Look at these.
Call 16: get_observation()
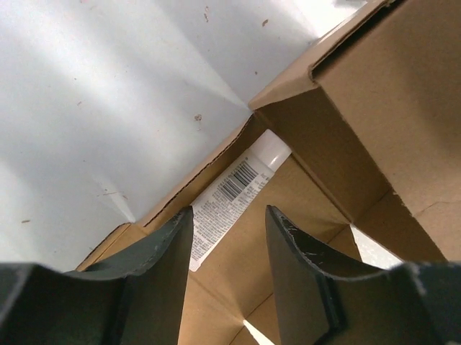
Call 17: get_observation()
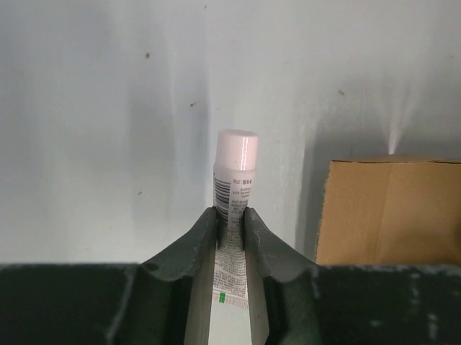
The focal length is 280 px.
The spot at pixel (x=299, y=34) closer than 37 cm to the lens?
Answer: yes
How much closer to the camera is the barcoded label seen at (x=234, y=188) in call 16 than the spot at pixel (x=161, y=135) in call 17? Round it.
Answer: 3 cm
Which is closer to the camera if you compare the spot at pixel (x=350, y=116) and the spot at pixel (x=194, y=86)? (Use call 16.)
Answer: the spot at pixel (x=350, y=116)
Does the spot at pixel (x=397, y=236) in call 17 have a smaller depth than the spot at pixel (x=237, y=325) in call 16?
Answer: no
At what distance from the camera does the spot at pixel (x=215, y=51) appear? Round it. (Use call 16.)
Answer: 16 cm
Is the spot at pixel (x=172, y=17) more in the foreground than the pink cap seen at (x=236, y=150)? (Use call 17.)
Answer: no
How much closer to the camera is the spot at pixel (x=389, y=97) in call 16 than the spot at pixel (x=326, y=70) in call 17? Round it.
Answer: 11 cm
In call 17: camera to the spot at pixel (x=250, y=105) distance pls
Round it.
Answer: 19 cm
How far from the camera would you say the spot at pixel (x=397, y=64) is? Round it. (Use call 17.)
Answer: 19 cm
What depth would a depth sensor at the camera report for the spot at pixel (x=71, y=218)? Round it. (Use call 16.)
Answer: 17 cm
